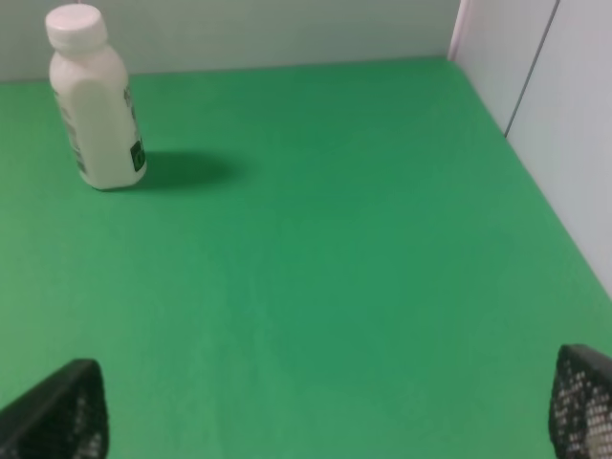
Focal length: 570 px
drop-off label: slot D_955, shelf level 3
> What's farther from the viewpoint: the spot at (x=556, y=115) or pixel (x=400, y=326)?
the spot at (x=556, y=115)
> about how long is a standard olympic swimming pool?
an olympic swimming pool is about 50 meters long.
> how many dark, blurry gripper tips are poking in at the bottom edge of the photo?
there are two of them.
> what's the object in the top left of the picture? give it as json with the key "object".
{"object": "white bottle"}
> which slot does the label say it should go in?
it should go in slot D_955.
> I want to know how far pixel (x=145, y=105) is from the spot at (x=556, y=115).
0.401 meters
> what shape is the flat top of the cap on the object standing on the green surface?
it's round.
